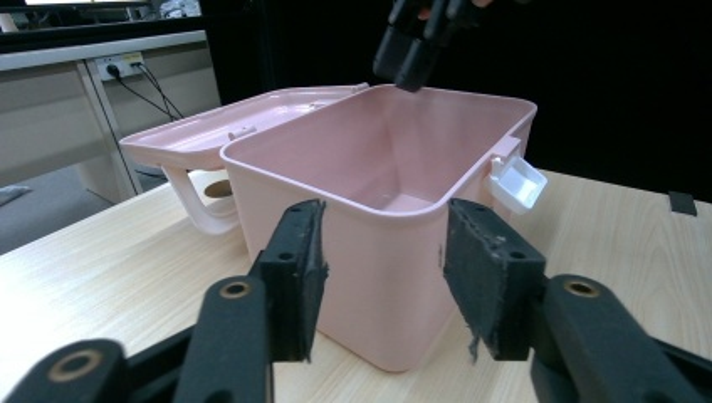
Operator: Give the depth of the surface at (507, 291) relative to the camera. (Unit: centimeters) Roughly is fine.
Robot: 7 centimeters.
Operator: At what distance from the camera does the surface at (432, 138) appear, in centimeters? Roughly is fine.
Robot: 38 centimeters.
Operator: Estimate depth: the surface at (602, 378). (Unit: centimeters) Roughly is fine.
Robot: 5 centimeters.
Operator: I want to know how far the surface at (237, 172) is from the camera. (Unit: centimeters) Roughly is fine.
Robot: 23 centimeters.
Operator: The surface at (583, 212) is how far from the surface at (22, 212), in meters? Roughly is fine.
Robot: 2.18 meters.
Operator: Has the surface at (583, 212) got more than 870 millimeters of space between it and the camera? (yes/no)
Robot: No.
